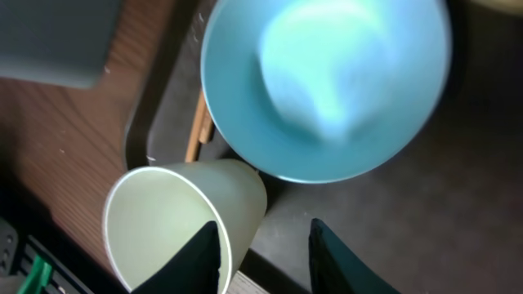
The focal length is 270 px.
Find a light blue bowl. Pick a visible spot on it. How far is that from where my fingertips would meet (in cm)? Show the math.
Where the fingertips would meet: pixel (258, 243), depth ≈ 9.5 cm
Light blue bowl: pixel (304, 159), depth ≈ 15.7 cm
Ahead = object depth − fingertip depth = 15.7 − 9.5 = 6.2 cm
Right of the fingertips ≈ 2.7 cm
Down from the fingertips ≈ -2.7 cm
Straight-line distance = √(ahead² + right² + down²) = √(6.2² + 2.7² + (-2.7)²) = 7.3 cm
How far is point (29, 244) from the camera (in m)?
0.28
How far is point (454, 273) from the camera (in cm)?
15.9
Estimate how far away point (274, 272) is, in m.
0.20
